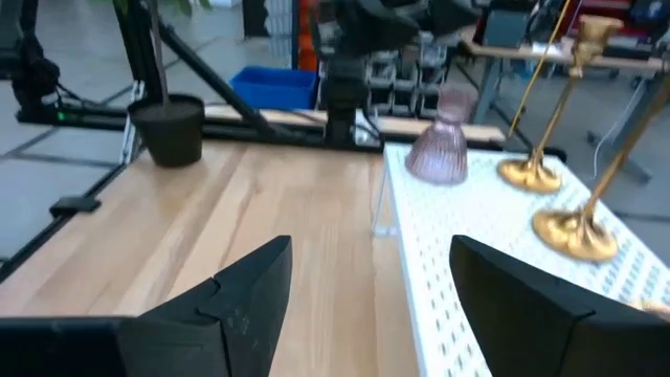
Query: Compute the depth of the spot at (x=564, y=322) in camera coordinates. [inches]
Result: 2.3in
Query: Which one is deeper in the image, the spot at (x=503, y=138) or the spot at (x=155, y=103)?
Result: the spot at (x=503, y=138)
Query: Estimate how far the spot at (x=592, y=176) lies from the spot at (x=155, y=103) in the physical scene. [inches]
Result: 106.8in
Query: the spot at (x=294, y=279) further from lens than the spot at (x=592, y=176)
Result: no
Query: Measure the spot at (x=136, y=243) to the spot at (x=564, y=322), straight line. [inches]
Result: 19.1in
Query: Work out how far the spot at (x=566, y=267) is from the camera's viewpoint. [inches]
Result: 10.5in
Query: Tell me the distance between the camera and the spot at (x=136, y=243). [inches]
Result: 17.2in
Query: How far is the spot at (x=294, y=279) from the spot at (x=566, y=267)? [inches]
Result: 10.9in
